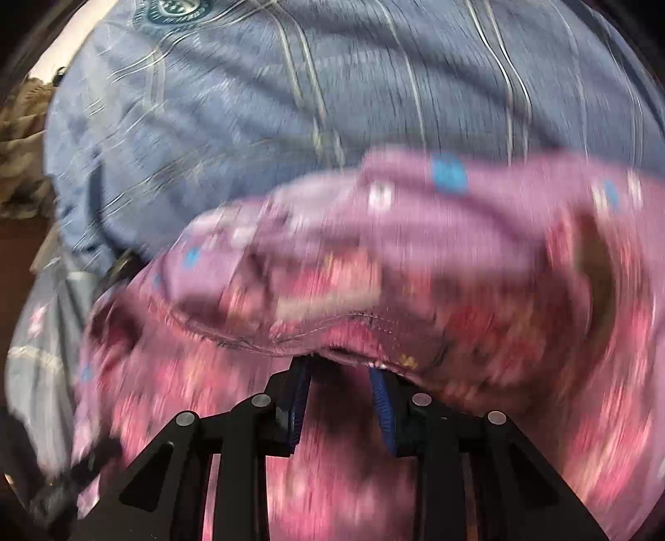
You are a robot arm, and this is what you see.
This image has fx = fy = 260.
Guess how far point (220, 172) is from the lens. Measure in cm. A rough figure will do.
20 cm, roughly.
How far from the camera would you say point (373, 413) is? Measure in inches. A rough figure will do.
About 4 in from the camera.
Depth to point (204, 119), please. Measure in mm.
The camera is 160 mm from point (204, 119).
